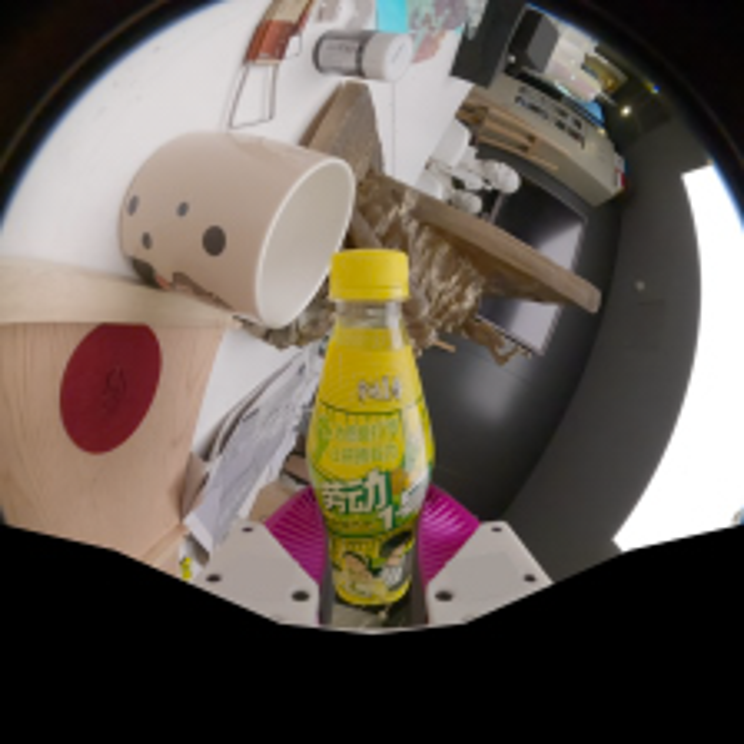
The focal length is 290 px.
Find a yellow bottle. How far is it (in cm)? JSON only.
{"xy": [370, 446], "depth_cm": 10.3}
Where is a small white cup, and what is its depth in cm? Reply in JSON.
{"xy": [250, 227], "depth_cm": 7.8}
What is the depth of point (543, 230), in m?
1.995
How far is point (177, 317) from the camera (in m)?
0.145
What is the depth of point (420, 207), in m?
0.310
